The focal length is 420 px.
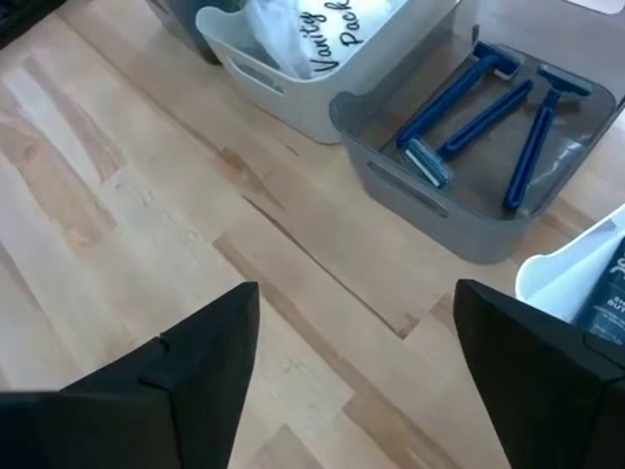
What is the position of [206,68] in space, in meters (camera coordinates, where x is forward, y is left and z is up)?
(0.421, 0.104, 0.164)

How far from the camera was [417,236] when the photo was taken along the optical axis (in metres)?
0.298

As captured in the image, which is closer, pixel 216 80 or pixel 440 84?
pixel 440 84

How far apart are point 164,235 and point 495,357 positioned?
0.993 feet

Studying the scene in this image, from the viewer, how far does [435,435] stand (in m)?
0.243

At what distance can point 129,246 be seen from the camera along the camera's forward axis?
0.350 metres

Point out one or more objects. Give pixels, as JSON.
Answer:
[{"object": "grey bin", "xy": [483, 207]}]

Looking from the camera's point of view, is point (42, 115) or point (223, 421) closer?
point (223, 421)

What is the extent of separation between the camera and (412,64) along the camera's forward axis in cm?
33.4

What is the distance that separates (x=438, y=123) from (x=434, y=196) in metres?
0.126

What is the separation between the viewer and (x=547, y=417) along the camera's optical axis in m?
0.075

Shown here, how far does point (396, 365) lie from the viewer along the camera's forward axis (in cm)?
26.5

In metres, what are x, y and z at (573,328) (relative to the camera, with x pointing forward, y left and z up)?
(0.078, -0.049, -0.018)

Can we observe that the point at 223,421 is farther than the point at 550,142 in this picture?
No

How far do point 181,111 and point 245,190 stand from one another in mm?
120

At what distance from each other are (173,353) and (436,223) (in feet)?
0.706

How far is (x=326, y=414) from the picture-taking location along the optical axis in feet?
0.861

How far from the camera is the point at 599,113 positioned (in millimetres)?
300
